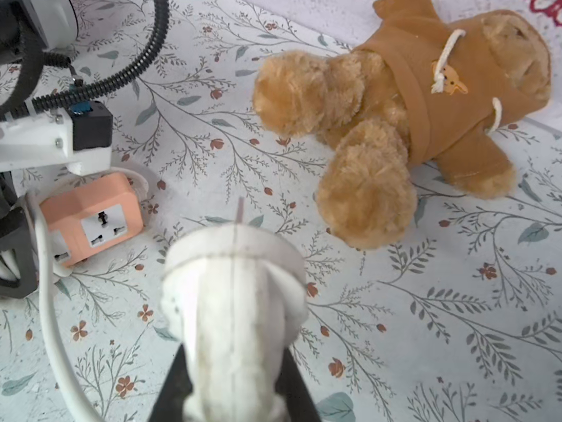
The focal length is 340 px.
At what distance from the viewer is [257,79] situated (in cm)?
25.7

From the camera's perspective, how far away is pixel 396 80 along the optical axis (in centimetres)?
30.8

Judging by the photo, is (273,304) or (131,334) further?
(131,334)

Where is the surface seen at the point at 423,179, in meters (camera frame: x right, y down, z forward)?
(0.141, -0.032, 0.370)

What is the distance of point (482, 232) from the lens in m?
0.347

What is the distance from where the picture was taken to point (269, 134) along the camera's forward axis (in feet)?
1.269

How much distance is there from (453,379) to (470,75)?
237 millimetres

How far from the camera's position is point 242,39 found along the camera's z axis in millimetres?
462

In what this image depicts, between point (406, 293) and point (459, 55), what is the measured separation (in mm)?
206

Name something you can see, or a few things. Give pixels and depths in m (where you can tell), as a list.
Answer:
- peach power strip [91,223]: 0.269 m
- loose cord [55,347]
- white plug [233,293]: 0.075 m

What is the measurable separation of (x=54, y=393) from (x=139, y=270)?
10.3cm

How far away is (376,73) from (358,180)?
0.122 meters

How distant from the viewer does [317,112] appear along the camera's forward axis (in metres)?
0.262

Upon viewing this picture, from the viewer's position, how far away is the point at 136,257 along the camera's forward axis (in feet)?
1.019

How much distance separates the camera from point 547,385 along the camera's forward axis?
29.3 cm

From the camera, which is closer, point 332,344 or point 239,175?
point 332,344

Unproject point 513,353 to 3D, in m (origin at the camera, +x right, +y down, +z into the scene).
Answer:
(0.172, 0.098, 0.301)

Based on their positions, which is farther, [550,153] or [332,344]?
[550,153]
